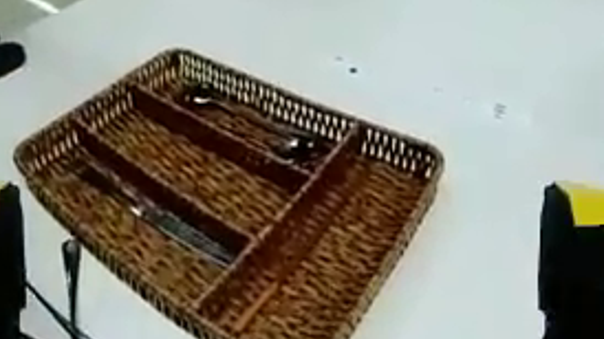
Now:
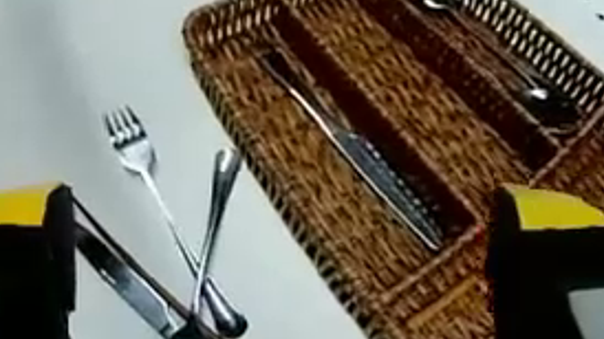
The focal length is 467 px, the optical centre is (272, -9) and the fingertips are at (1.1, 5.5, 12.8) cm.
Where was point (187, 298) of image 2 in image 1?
out of view
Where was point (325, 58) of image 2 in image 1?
[123, 161]
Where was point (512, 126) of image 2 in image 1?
[276, 172]
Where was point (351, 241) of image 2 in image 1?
[173, 281]
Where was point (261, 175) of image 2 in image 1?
[96, 252]
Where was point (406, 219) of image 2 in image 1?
[210, 256]
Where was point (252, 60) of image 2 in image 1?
[72, 175]
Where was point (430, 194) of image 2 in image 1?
[223, 236]
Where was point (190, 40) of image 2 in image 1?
[23, 168]
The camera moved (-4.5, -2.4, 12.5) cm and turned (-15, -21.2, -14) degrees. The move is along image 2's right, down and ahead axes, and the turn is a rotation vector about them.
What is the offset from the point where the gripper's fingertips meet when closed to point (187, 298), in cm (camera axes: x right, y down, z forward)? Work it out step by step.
Match in image 1: out of view, so can't triangulate
Depth ≈ 24.2 cm
Right of the camera ≈ -5.3 cm
Down from the camera ≈ 19.3 cm
From the fingertips = (right, down, depth) − fingertips = (-5.3, 19.3, 24.2) − (1.1, 5.5, 12.8) = (-6.4, 13.8, 11.4) cm
Between the fingers? no
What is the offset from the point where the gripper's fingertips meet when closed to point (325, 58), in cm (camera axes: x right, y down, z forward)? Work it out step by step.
Match in image 1: (123, 161)
Lens distortion: too large to triangulate
Depth ≈ 34.8 cm
Right of the camera = (x − centre x) × depth / focal length = (325 − 272) × 34.8 / 467 = 3.9 cm
Down from the camera = (y − centre y) × depth / focal length = (58 − (-9)) × 34.8 / 467 = 5.0 cm
From the fingertips = (right, down, depth) − fingertips = (3.9, 5.0, 34.8) − (1.1, 5.5, 12.8) = (2.8, -0.5, 22.0) cm
Between the fingers? no
